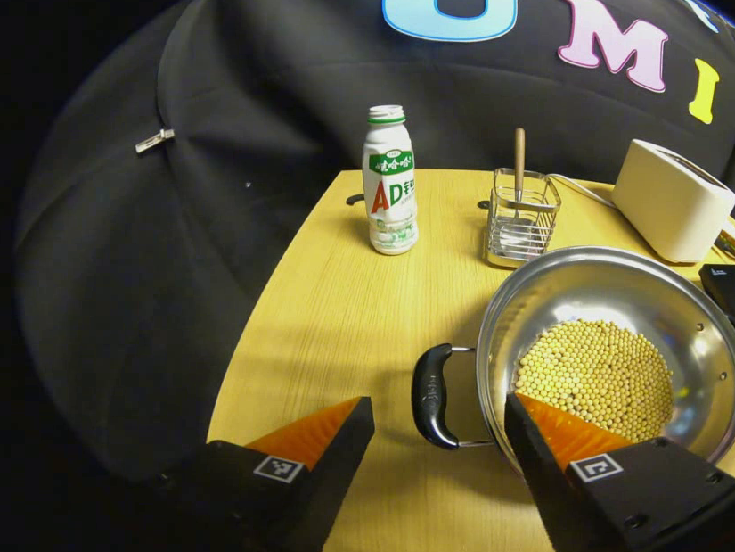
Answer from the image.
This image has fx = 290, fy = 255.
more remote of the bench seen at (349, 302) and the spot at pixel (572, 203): the spot at pixel (572, 203)
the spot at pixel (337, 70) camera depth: 17.7 in
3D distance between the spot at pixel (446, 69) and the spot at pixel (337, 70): 9.1 in
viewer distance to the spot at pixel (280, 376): 9.6 in
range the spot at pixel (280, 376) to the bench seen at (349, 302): 4.5 in
